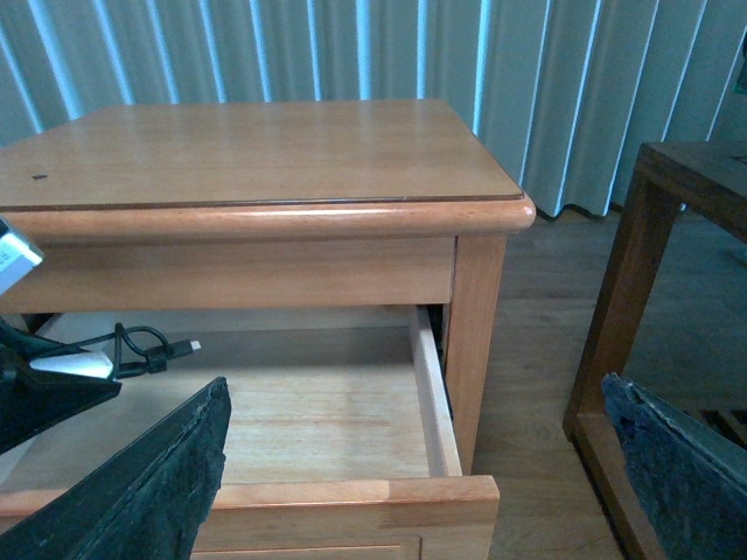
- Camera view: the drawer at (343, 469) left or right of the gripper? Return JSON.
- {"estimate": "left"}
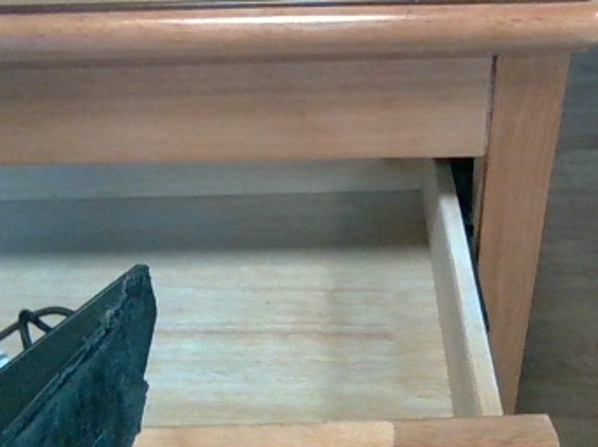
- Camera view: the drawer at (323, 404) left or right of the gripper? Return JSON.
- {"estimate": "left"}
